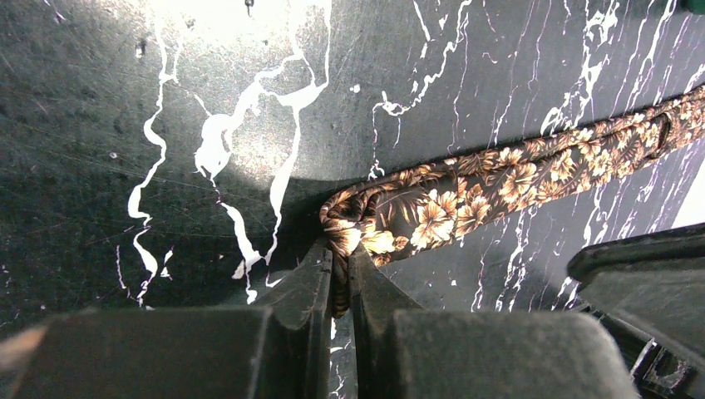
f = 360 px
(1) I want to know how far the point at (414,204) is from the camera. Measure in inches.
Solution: Roughly 6.3 in from the viewpoint.
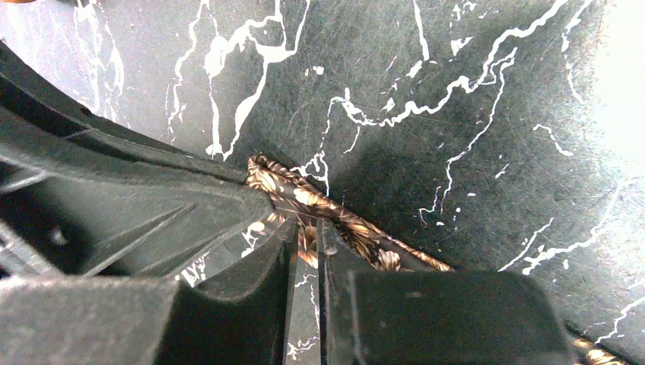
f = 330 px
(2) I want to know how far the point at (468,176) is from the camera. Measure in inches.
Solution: Roughly 4.5 in from the viewpoint.
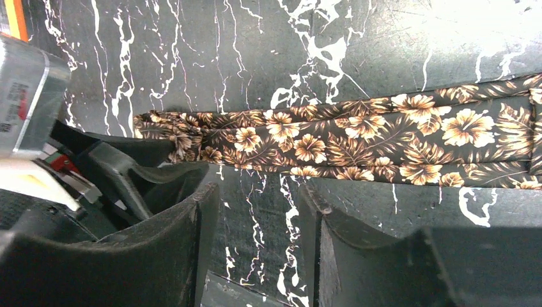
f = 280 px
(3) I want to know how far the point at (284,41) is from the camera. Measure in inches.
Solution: Roughly 8.1 in from the viewpoint.
